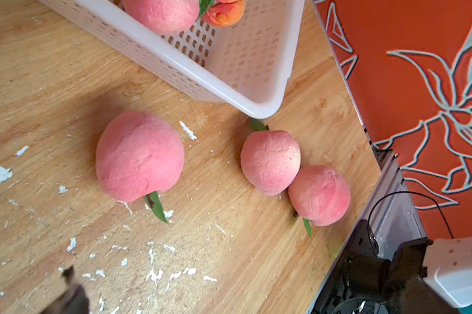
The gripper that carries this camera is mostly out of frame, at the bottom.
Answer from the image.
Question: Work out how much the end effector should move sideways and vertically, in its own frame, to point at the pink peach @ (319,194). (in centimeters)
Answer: 10.9 right, then 16.0 down

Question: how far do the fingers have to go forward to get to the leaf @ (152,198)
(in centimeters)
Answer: 15.1

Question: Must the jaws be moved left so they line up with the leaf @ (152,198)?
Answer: Yep.

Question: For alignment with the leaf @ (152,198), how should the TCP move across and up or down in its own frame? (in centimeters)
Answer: 7.4 left, then 8.4 down

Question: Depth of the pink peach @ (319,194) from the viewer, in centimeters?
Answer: 39.2

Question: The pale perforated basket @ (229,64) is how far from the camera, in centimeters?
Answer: 36.6

